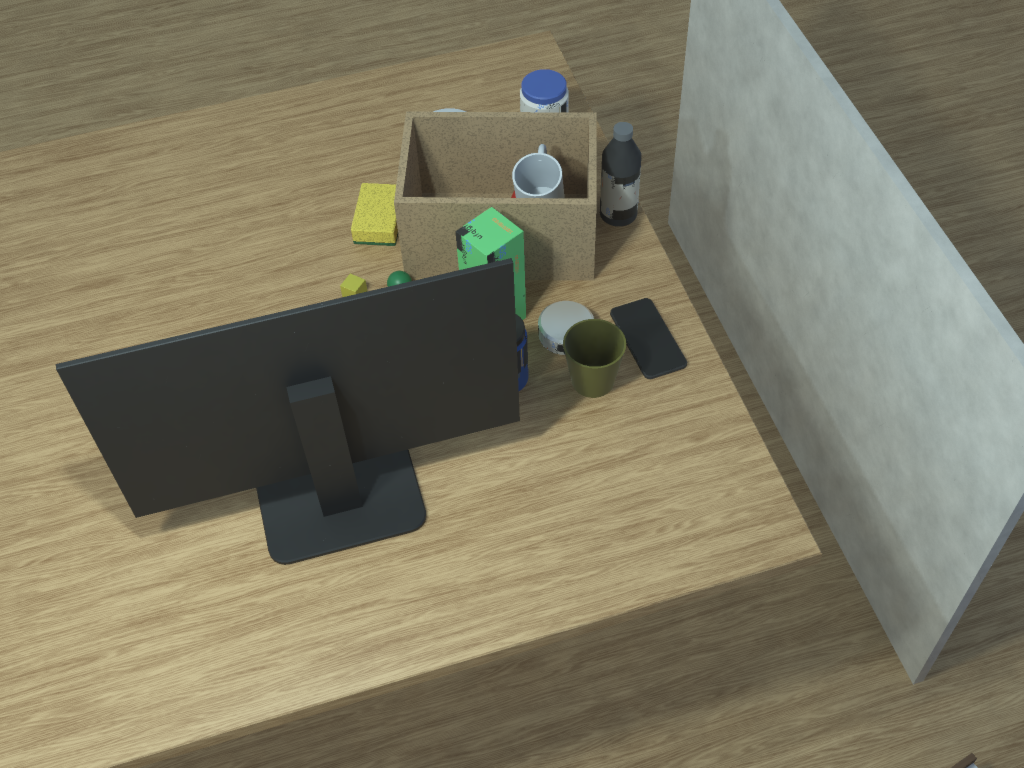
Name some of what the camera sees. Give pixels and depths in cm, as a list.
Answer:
- can [559, 323]: 187.3 cm
- cup [594, 351]: 184.7 cm

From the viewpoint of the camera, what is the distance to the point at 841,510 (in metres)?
2.33

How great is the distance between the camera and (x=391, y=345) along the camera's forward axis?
1.51 m

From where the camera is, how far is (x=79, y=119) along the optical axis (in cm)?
316.8

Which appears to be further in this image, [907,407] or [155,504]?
[907,407]

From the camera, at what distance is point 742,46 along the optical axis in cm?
221.9

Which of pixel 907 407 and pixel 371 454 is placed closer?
pixel 371 454

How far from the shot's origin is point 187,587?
1.67 metres

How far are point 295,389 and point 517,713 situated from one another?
0.94m

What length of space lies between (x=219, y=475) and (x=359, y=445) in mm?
185

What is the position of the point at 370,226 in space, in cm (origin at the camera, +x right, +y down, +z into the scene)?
(-22.8, -25.4, 200.5)

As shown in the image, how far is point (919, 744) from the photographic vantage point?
84.59 inches

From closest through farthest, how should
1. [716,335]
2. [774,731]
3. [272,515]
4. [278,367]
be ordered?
1. [278,367]
2. [272,515]
3. [774,731]
4. [716,335]

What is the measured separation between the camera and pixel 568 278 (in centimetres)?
196.6

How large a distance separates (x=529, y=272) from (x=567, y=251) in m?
0.08

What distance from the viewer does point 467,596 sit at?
1.65 metres

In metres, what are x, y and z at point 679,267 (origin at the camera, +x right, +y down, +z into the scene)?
(0.379, -0.263, 2.813)

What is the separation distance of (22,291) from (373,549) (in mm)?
761
